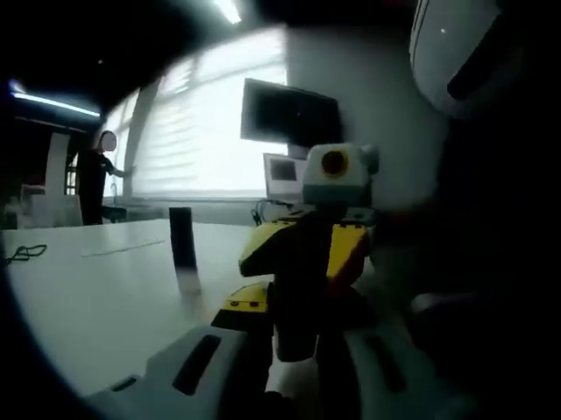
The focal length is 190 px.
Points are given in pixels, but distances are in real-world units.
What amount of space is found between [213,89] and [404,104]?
64.17 inches

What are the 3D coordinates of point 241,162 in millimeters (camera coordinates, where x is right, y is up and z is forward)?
(-344, 315, 1345)

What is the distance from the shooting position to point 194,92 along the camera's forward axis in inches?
58.74

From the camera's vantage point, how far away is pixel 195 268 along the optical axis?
224 millimetres

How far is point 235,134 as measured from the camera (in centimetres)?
135.6

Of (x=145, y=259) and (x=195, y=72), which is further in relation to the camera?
(x=195, y=72)

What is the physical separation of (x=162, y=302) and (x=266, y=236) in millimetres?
210

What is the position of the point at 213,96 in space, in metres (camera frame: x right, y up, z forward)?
(-0.687, 1.002, 1.425)

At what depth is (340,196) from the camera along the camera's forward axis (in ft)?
0.608

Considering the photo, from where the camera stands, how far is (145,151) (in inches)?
66.58

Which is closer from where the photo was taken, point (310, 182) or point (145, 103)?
point (310, 182)

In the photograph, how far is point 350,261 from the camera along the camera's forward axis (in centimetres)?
7.8

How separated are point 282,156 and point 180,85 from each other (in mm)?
1715

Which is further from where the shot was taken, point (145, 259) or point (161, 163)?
point (161, 163)

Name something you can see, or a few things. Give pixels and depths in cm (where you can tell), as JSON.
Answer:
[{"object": "separate tall dark cylinder", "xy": [183, 238], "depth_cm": 21.3}, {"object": "cosmetic bottle", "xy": [293, 328], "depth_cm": 9.7}, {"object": "white table", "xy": [96, 297]}]

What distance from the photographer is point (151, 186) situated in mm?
1649

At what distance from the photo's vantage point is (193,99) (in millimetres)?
1493

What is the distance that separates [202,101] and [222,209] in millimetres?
1080
